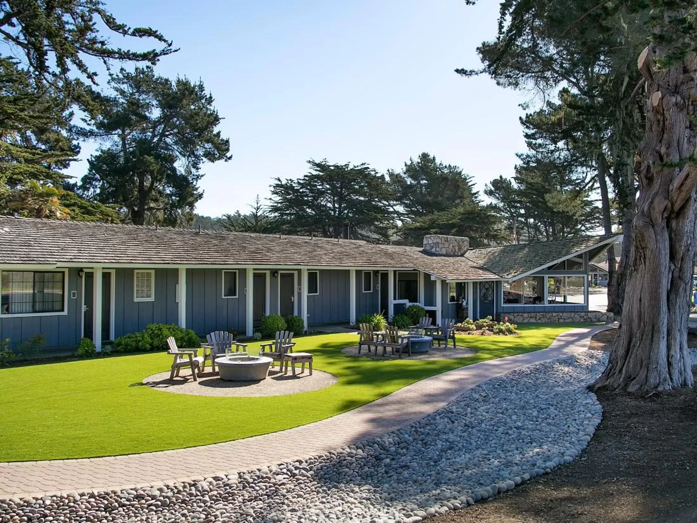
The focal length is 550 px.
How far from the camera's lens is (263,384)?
12668mm

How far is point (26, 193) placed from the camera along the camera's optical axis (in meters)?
25.7

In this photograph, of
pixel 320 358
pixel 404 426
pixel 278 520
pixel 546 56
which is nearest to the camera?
pixel 278 520

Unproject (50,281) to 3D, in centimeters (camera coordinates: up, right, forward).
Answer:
(-58, -888, 1701)

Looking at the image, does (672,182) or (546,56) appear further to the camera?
(546,56)

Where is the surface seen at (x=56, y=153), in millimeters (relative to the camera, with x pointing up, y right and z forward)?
(5490, -14769, 28694)

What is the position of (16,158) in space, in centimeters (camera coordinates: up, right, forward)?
(494, -1578, 2704)

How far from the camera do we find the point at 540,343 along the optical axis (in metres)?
20.2

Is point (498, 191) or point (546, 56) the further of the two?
point (498, 191)

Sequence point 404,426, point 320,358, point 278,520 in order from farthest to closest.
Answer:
point 320,358 → point 404,426 → point 278,520

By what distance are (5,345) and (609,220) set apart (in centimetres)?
2860

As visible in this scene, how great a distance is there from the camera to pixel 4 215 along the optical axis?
2678 cm

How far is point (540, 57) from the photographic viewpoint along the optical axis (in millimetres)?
21658

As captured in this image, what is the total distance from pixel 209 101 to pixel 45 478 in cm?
3954

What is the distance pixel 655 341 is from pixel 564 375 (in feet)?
11.3

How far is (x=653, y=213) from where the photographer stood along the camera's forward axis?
1092 cm

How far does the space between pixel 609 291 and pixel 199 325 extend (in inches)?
858

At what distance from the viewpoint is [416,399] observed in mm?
10909

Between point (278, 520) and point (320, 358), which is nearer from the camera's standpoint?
point (278, 520)

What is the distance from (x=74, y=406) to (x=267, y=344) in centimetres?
657

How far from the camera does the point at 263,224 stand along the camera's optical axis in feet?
151

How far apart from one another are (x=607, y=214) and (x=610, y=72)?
11909 mm

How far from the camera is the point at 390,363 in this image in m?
15.5
